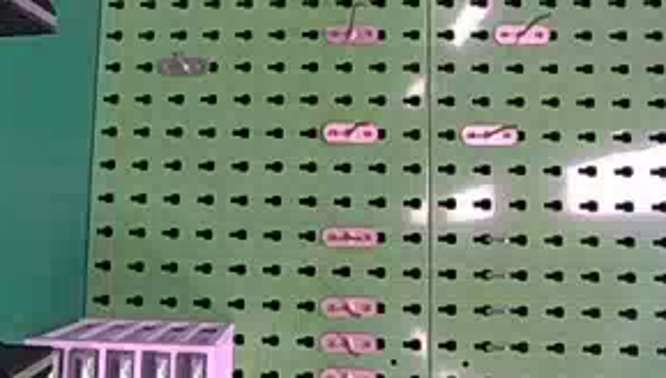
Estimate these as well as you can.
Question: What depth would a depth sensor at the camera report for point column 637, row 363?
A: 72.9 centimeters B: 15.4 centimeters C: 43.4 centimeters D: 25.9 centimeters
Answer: A

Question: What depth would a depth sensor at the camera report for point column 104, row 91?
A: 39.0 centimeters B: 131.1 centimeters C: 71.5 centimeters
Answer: C

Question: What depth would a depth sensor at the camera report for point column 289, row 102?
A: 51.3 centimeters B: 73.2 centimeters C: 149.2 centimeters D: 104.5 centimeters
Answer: B

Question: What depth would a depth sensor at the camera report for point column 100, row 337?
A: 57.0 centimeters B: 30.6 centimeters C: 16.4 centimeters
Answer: A

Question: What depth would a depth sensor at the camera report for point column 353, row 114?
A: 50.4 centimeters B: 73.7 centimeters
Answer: B

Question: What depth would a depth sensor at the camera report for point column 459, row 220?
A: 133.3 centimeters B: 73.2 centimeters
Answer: B

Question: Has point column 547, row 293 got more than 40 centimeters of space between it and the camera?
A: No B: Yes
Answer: B

